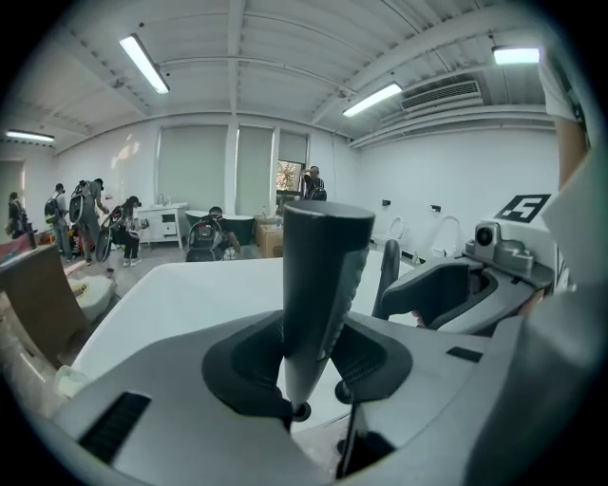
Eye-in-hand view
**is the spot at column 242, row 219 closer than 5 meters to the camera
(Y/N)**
Y

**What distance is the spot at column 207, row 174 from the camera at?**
Roughly 3.09 meters

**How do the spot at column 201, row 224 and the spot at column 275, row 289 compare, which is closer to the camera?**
The spot at column 275, row 289

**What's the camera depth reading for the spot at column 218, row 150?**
Roughly 3.03 meters

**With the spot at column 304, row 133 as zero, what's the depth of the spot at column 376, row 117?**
Roughly -0.84 meters

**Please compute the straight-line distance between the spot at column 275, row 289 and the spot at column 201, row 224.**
Roughly 1.49 meters

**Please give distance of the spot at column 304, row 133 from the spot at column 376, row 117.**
Roughly 2.09 meters

